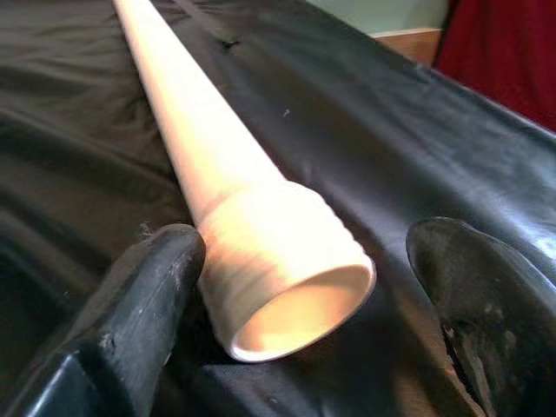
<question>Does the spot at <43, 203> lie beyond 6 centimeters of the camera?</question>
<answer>Yes</answer>
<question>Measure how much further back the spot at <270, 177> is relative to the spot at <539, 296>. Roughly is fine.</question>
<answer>~6 centimeters</answer>
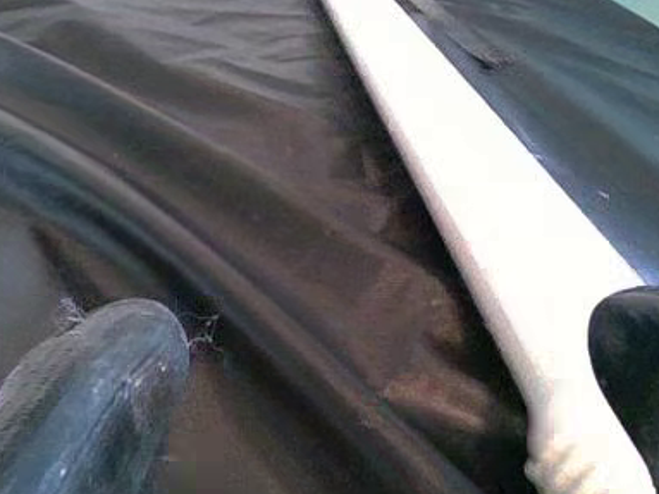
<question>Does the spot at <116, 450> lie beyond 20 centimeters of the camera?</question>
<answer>No</answer>
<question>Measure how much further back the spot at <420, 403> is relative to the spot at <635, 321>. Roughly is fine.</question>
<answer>~6 centimeters</answer>
